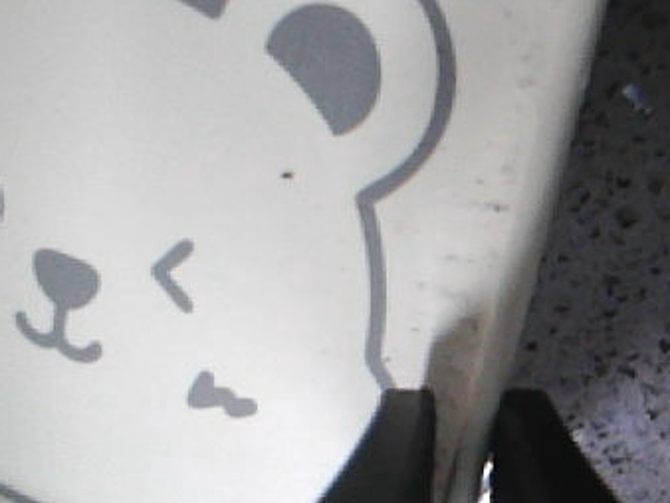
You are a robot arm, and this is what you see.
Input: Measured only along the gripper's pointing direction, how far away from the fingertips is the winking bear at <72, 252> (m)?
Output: 0.046 meters
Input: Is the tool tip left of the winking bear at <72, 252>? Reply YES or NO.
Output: NO
